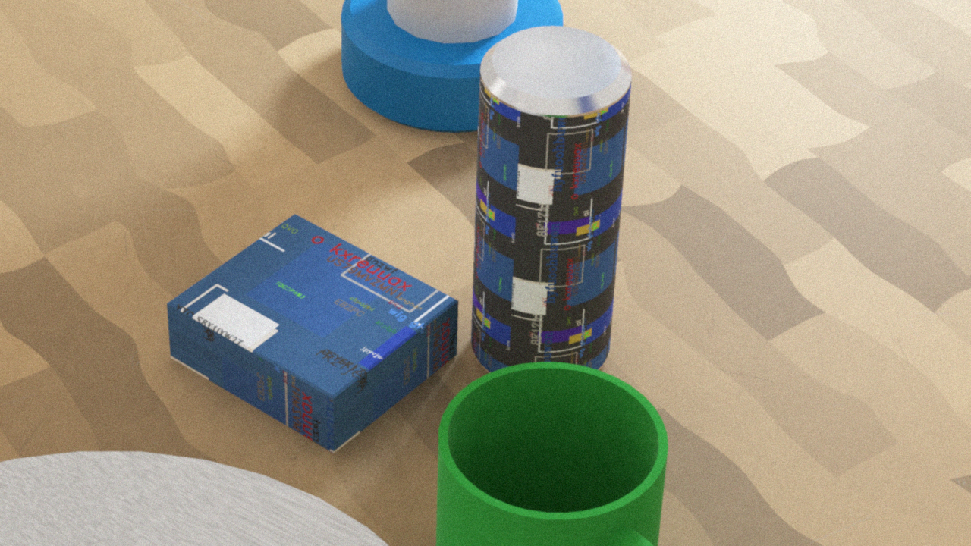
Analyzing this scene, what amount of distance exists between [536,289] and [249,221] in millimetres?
162

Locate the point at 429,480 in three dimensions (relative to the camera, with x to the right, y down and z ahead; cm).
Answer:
(-2.0, 7.5, 87.7)

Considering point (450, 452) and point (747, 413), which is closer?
point (450, 452)

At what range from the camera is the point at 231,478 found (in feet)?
2.77

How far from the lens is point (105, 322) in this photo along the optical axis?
0.94 metres

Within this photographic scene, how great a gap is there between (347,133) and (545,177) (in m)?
0.21

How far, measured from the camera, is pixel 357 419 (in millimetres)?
888

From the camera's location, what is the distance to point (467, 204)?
39.51 inches

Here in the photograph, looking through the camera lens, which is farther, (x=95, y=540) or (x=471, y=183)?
(x=471, y=183)

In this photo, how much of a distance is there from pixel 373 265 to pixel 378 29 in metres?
0.15

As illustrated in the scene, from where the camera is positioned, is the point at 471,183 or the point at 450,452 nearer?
the point at 450,452

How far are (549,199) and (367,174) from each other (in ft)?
0.59

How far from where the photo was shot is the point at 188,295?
909 mm

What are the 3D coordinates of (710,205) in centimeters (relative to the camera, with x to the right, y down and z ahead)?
(9.3, -2.8, 100.7)

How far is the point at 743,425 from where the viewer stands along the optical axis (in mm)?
904

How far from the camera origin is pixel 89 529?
0.83 meters

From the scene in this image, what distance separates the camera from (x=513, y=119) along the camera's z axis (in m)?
0.84

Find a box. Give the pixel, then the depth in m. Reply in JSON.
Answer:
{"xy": [313, 331], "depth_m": 0.895}
